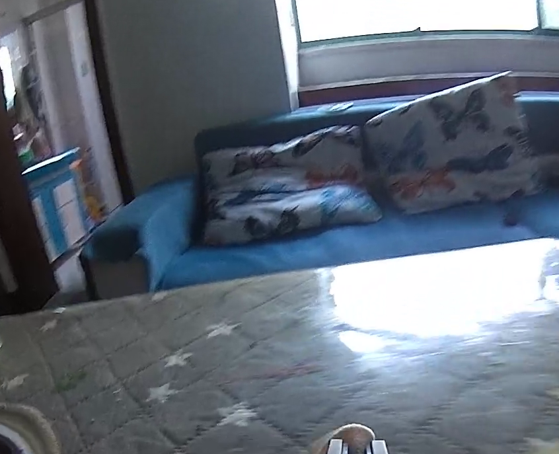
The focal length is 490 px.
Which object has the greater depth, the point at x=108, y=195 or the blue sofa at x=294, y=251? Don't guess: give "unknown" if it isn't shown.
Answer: The point at x=108, y=195.
